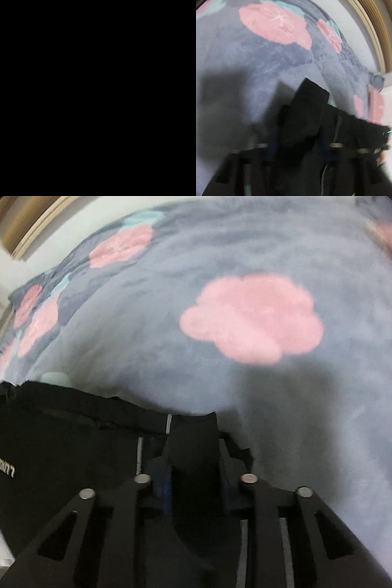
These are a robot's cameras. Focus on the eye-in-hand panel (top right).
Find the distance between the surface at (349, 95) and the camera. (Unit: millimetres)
It's about 364 millimetres away.
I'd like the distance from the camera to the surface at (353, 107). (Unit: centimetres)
Close to 37.6 centimetres.
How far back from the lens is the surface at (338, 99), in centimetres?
Approximately 28.1 centimetres.
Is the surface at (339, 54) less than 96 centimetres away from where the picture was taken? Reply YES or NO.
YES
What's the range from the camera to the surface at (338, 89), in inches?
The camera is 11.5 inches from the surface at (338, 89).
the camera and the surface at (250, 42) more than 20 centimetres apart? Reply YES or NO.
NO
